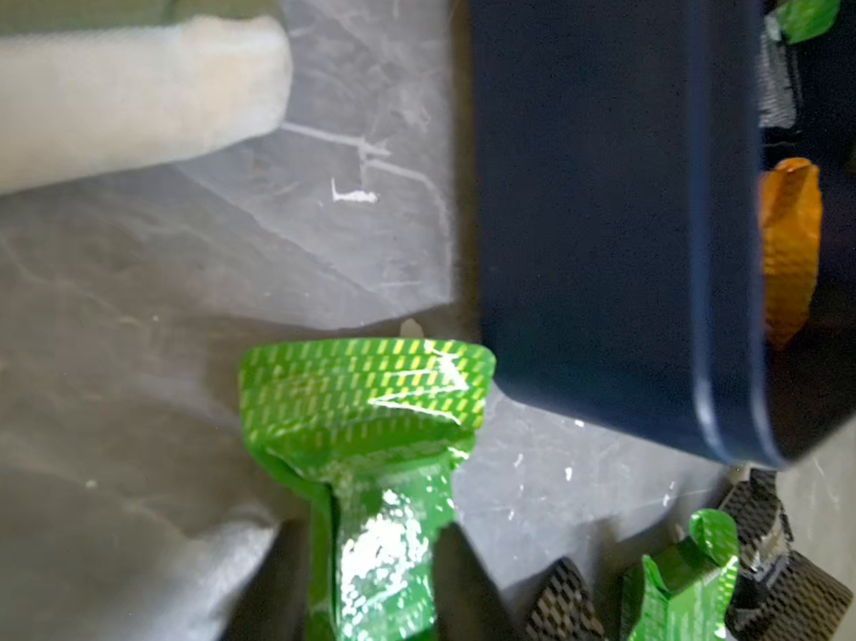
Which is closer to the manipulator's fingertips, the green packet near column 676, row 595 or the black checkered packet near column 790, row 603?
Answer:
green packet
